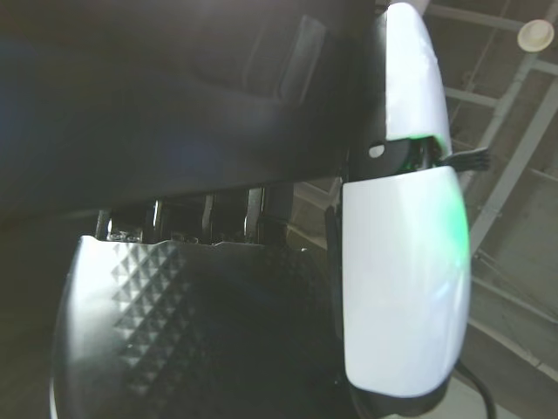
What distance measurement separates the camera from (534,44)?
4.903 ft

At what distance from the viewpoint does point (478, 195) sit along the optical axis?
6.243 feet

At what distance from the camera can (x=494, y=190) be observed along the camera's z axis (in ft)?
6.057

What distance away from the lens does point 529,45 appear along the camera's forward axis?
1507mm

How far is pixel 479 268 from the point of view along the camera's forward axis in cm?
213.1

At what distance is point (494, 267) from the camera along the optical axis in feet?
6.900

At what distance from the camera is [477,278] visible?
2.144 m
